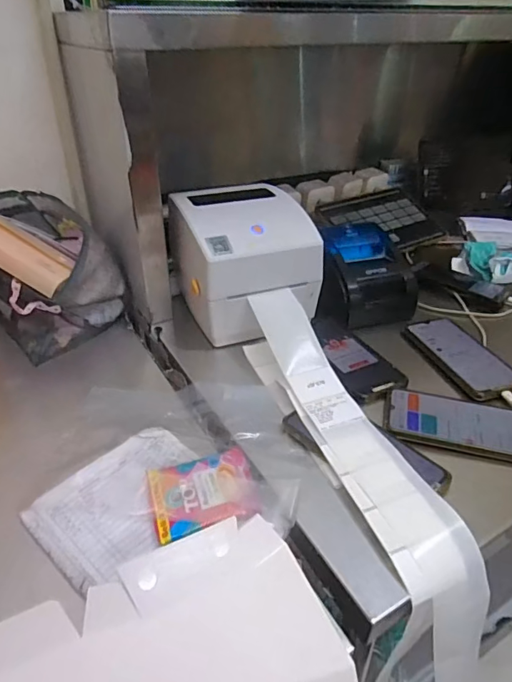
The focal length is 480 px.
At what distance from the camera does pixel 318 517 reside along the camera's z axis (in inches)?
18.09

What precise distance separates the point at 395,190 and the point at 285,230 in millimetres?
519

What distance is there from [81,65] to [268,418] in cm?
62.6

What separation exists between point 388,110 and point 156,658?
5.236 feet

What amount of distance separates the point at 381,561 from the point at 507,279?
61.0cm

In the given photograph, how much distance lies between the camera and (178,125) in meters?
1.003

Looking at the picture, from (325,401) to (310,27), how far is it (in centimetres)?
125.9

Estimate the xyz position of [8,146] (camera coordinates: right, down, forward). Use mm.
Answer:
(-412, -323, 781)

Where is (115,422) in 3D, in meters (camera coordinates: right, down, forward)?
(-0.172, 0.100, 0.584)

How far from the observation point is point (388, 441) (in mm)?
517

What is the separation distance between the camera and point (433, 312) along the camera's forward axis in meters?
0.780

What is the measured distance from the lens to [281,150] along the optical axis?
5.050ft

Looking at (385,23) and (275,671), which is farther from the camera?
(385,23)

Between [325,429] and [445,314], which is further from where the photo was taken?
[445,314]

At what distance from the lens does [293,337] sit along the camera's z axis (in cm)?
61.5

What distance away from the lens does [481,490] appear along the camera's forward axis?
0.529 metres

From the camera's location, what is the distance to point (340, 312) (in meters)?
0.715

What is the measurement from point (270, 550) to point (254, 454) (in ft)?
0.384

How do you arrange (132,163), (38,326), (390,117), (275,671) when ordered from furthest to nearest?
(390,117), (38,326), (132,163), (275,671)

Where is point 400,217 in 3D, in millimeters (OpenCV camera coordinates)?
(307, -261, 1005)

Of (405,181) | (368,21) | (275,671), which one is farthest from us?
(368,21)

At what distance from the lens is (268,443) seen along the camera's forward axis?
1.750ft
